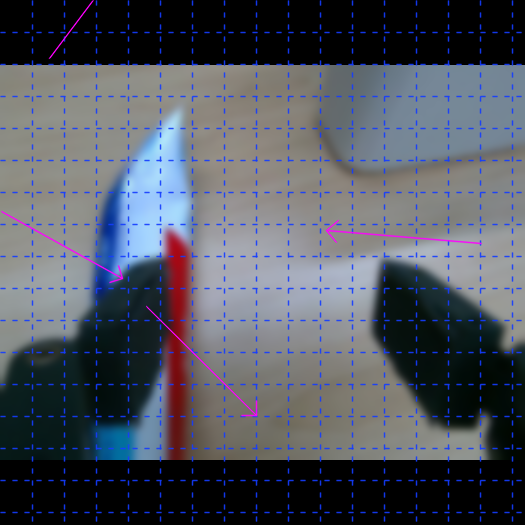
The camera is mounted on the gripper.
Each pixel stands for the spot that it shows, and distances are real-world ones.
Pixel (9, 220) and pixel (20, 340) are 75 mm apart.
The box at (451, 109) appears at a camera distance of 197 mm.
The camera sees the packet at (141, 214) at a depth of 165 mm.
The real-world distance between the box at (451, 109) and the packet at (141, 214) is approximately 173 mm.
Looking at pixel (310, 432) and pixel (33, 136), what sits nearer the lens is pixel (310, 432).
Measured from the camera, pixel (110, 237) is 153 mm away.
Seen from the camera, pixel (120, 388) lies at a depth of 69 mm.
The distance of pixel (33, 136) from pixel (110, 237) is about 135 mm.
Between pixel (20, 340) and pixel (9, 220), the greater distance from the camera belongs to pixel (9, 220).
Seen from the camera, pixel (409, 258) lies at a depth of 205 mm.
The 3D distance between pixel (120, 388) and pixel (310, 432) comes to 113 mm.
